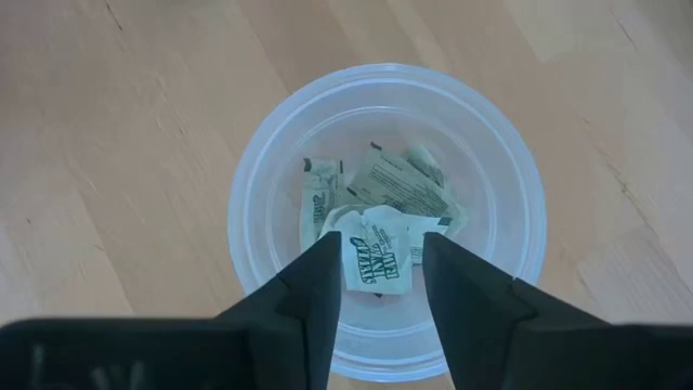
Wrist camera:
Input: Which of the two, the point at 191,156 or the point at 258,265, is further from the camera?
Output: the point at 191,156
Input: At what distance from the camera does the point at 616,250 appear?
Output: around 19.5 cm
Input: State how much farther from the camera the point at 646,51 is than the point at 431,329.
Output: around 7.9 cm
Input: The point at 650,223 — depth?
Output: around 19.6 cm
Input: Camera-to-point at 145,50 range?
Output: around 21.8 cm
